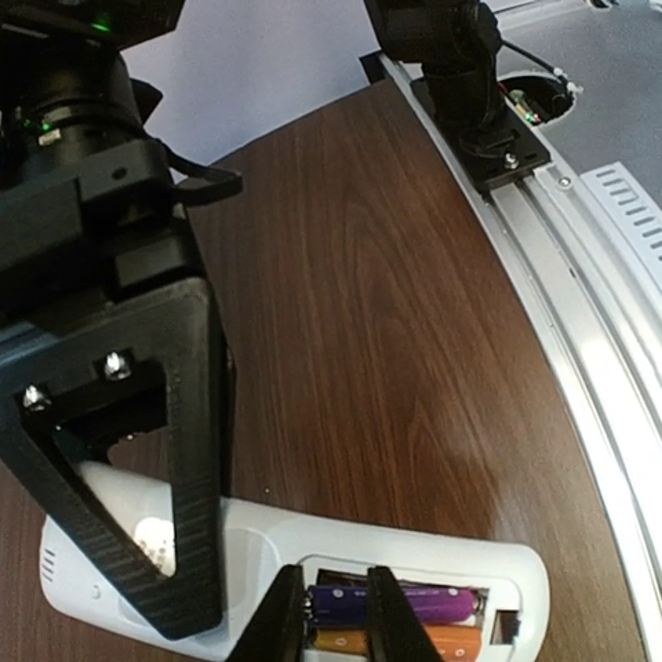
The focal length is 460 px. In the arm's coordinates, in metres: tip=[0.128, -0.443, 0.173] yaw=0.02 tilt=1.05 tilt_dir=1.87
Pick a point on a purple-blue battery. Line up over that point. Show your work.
Purple-blue battery: pixel (335, 606)
Where the gripper would land: (347, 586)
Error right in the image ≈ -0.003 m
Error up in the image ≈ -0.004 m
Image right, in the arm's axes = (cos(yaw), sin(yaw)) = (cos(0.02), sin(0.02)) = (1.000, 0.020)
Image up, in the arm's axes = (-sin(yaw), cos(yaw)) = (-0.020, 1.000)
Move = error right × image right + error up × image up = -0.003 × (1.000, 0.020) + (-0.004) × (-0.020, 1.000) = (-0.003, -0.004) m
Goal = tip + move = (0.128, -0.443) + (-0.003, -0.004) = (0.125, -0.447) m
Distance to move = √((-0.003)² + (-0.004)²) = 0.005 m
Lined up before the move (within 0.02 m)? 0.005 < 0.02, so yes
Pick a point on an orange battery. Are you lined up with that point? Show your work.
Orange battery: pixel (458, 642)
Where the gripper would land: (347, 586)
Error right in the image ≈ 0.022 m
Error up in the image ≈ -0.015 m
Image right, in the arm's axes = (cos(yaw), sin(yaw)) = (cos(0.02), sin(0.02)) = (1.000, 0.020)
Image up, in the arm's axes = (-sin(yaw), cos(yaw)) = (-0.020, 1.000)
Move = error right × image right + error up × image up = 0.022 × (1.000, 0.020) + (-0.015) × (-0.020, 1.000) = (0.022, -0.015) m
Goal = tip + move = (0.128, -0.443) + (0.022, -0.015) = (0.150, -0.458) m
Distance to move = √(0.022² + (-0.015)²) = 0.027 m
Lined up (within 0.02 m)? 0.027 ≥ 0.02, so no
